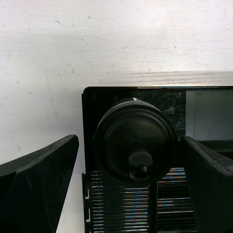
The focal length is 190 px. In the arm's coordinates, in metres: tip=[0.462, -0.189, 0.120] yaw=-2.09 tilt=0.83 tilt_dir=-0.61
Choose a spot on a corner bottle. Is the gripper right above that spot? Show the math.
Corner bottle: at (135, 151)
Going straight down, the gripper lands at: (128, 139)
Gap right in the picture ~ 0.002 m
Gap up in the picture ~ 0.000 m
Picture right, in the arm's axes = (cos(yaw), sin(yaw)) = (cos(-2.09), sin(-2.09)) = (-0.496, -0.868)
Picture up, in the arm's axes = (-sin(yaw), cos(yaw)) = (0.868, -0.496)
Move = gap right * picture right + gap up * picture up = 0.002 * (-0.496, -0.868) + 0.000 * (0.868, -0.496) = (-0.001, -0.002) m
New position = tip + move = (0.462, -0.189) + (-0.001, -0.002) = (0.461, -0.191) m
Length of the move = sqrt((-0.001)**2 + (-0.002)**2) = 0.002 m
Lined up (within 0.02 m)? 0.002 < 0.02, so yes
